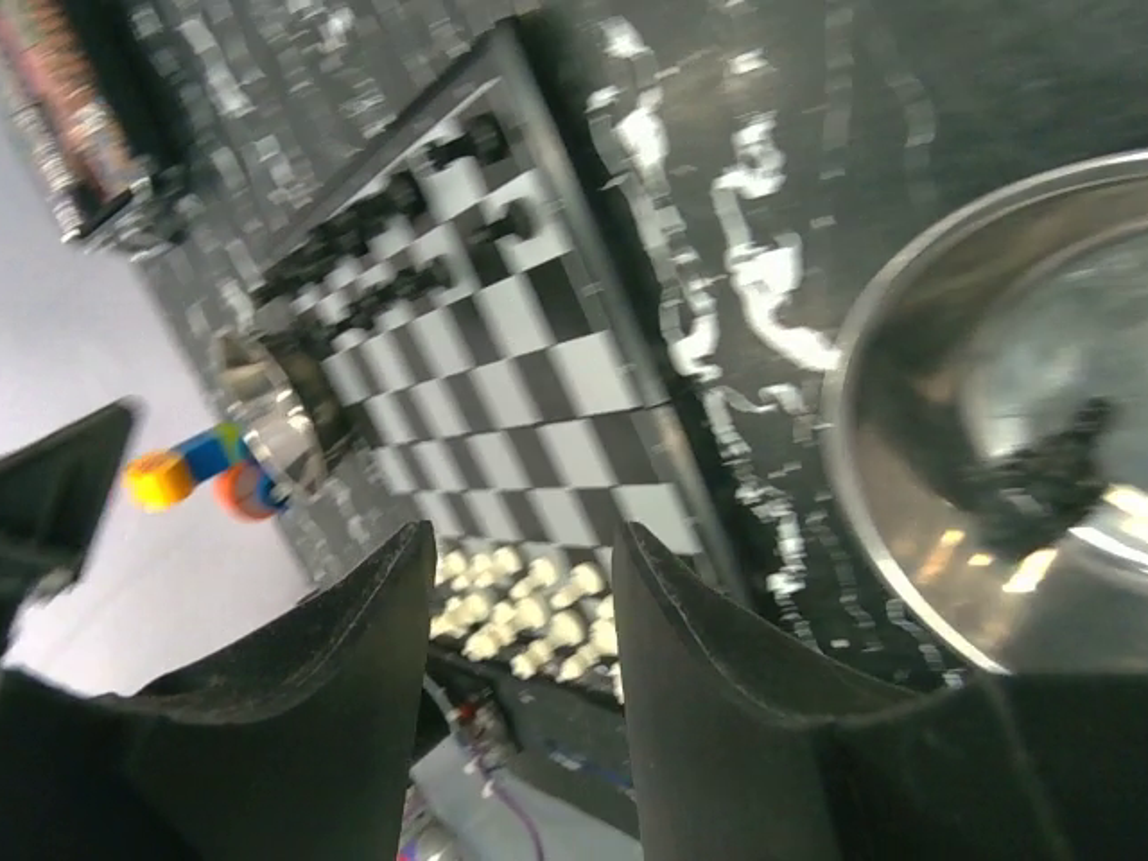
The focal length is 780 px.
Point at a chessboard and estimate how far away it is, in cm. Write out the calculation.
Location: (442, 282)
Opposite edges: (376, 141), (607, 673)
Apparent size = sqrt((607 - 376)^2 + (673 - 141)^2) = 580 px
Real size ≈ 27.9 cm
Depth = focal length * real size / apparent size = 780 * 27.9 / 580 = 37.5 cm
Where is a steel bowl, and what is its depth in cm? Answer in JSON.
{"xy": [1096, 287], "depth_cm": 17.8}
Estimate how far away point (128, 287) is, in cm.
81.7
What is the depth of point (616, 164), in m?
0.27
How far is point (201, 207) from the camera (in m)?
0.57
